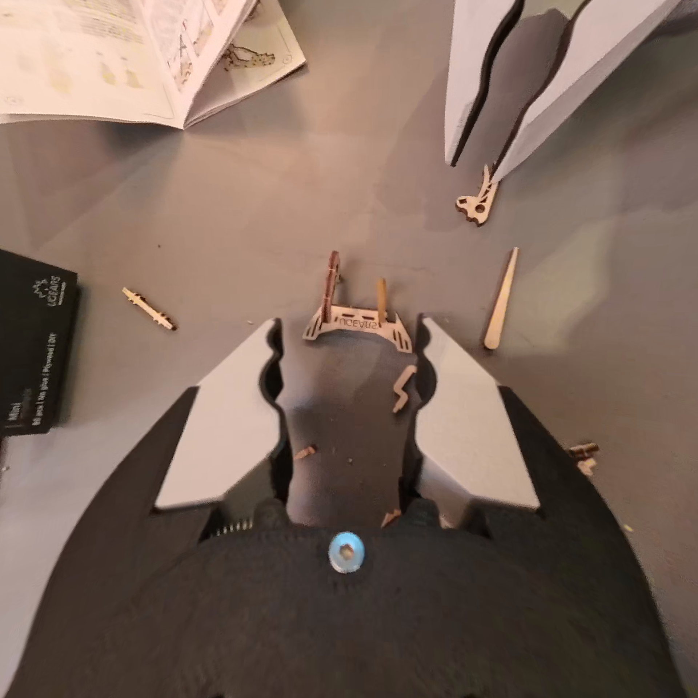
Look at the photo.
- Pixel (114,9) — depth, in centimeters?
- 19.3 centimeters.
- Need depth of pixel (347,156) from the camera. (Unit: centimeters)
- 17.0 centimeters.
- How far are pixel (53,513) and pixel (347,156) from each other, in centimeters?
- 26.1 centimeters.
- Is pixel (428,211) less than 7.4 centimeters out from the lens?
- No.
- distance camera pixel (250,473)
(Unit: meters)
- 0.066 meters.
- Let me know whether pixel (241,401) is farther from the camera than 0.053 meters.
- Yes.
